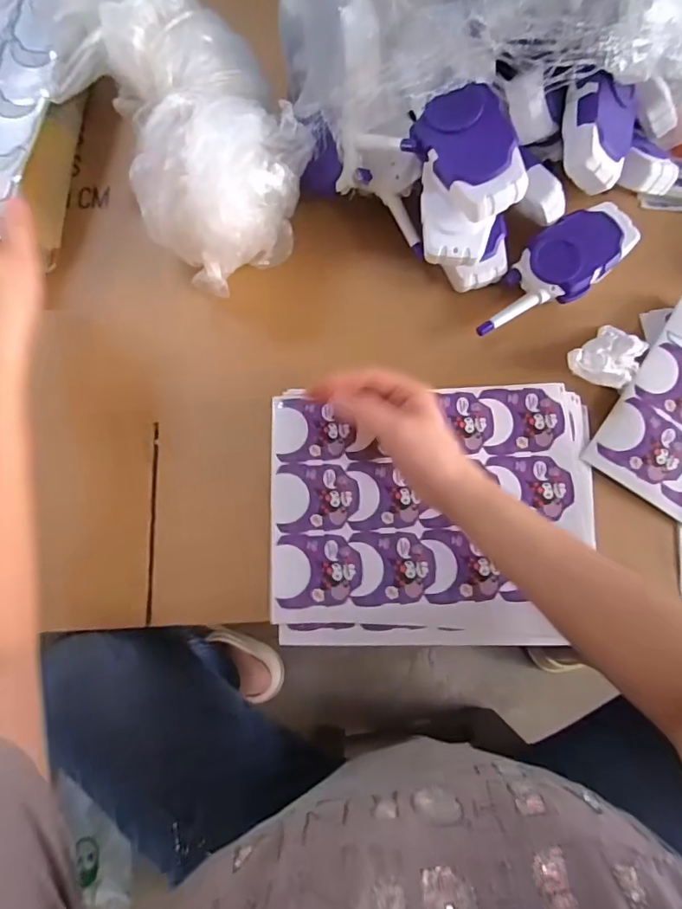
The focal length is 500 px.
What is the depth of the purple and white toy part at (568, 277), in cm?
44.5
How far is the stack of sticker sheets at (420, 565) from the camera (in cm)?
42.0
